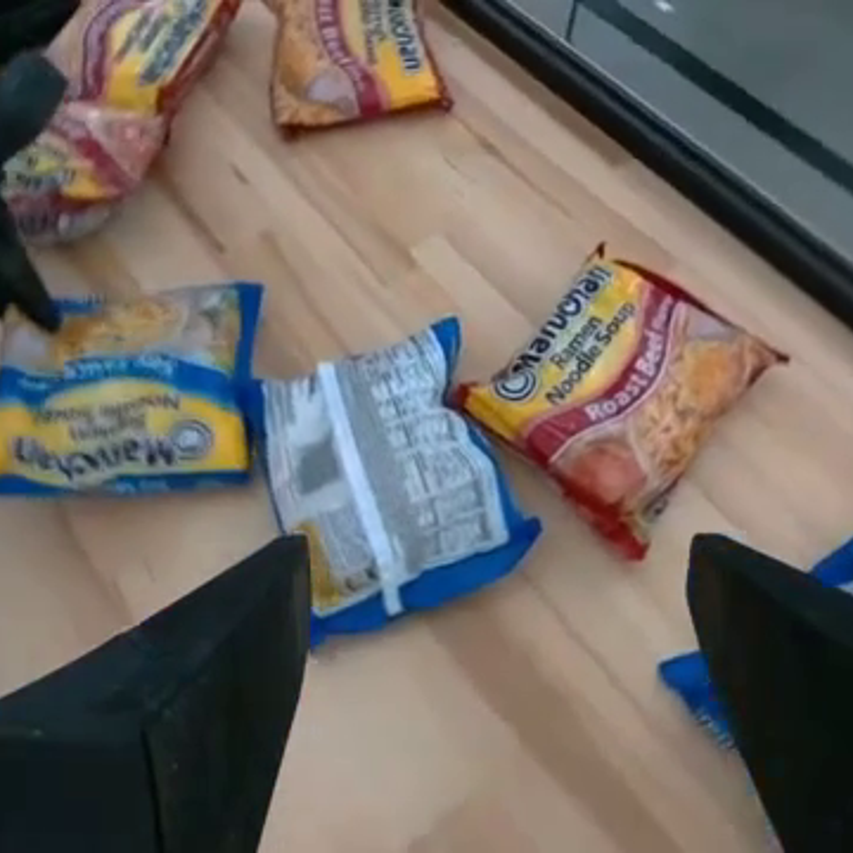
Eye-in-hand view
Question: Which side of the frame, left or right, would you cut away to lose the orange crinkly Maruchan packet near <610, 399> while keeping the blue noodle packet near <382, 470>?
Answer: right

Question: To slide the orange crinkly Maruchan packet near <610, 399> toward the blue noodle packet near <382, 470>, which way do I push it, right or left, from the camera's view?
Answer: left

